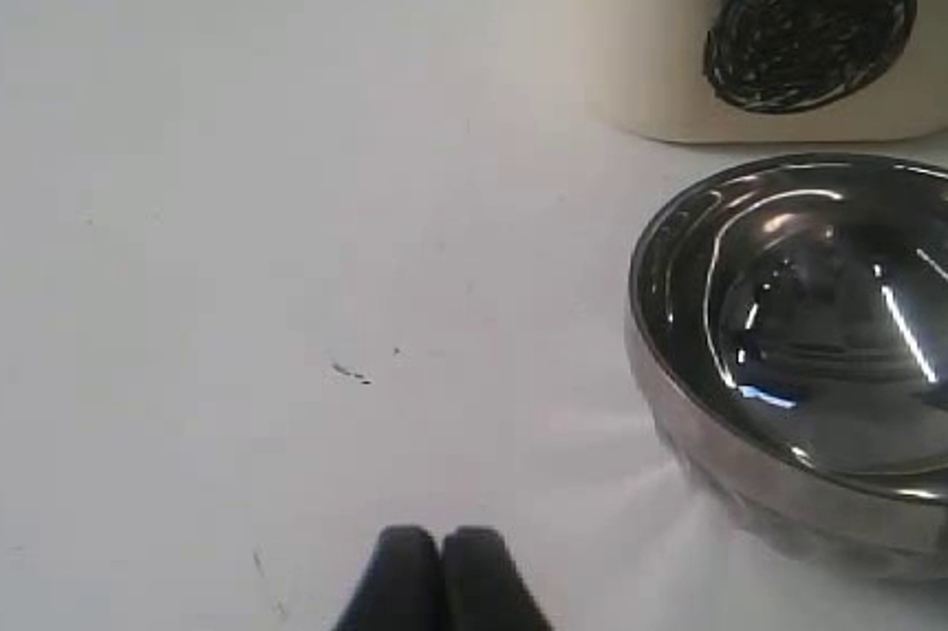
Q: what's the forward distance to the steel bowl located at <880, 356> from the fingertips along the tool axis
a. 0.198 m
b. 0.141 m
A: b.
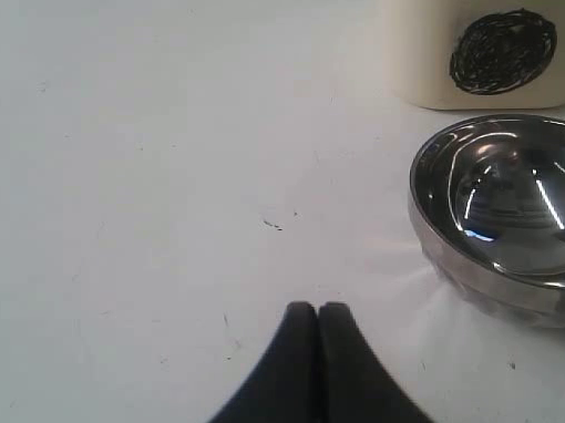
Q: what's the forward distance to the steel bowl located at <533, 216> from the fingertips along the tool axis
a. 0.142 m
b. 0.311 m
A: a.
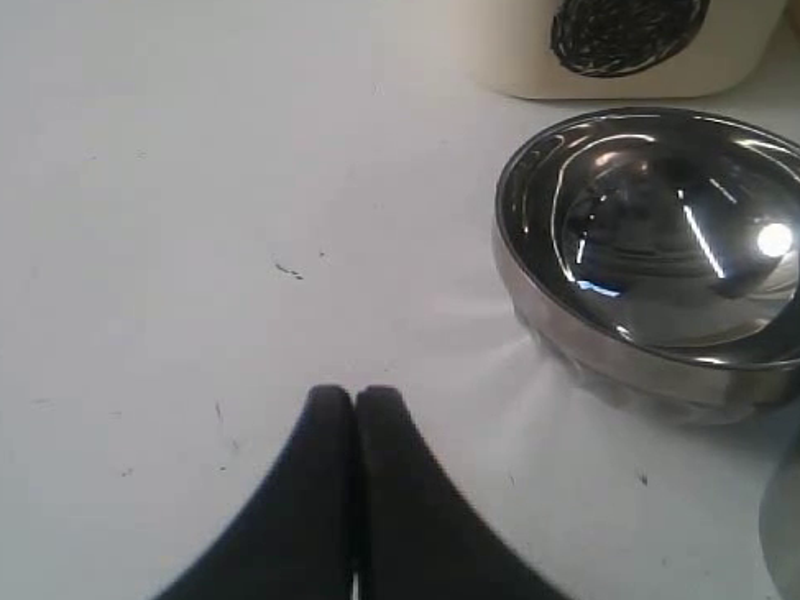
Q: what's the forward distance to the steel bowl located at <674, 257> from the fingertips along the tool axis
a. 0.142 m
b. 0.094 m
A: a.
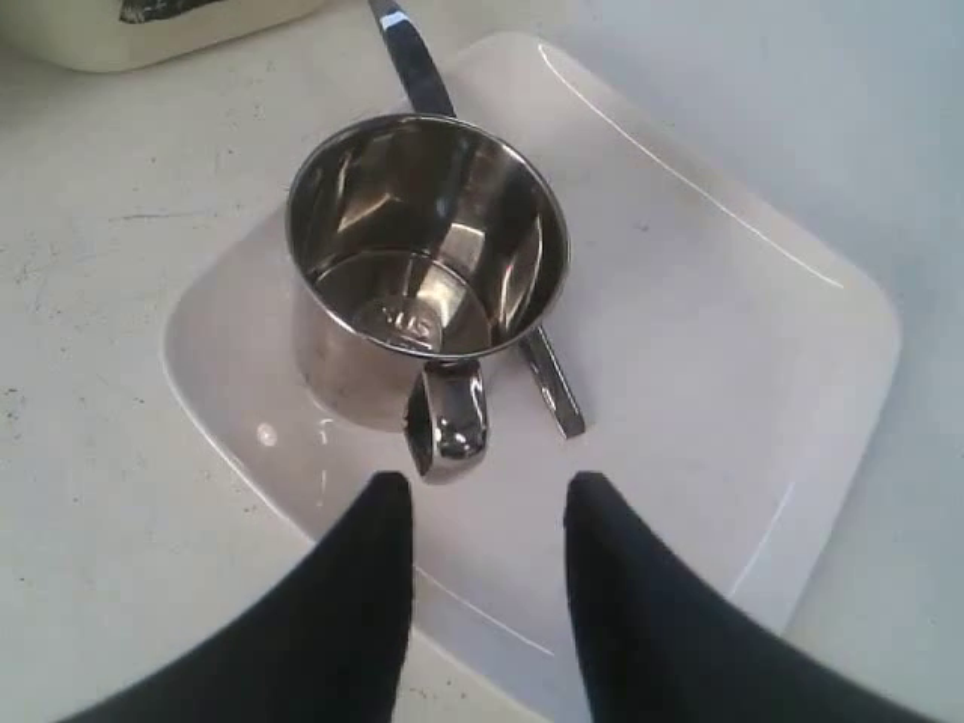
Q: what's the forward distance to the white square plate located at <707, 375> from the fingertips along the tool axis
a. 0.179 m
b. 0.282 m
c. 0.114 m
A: a.
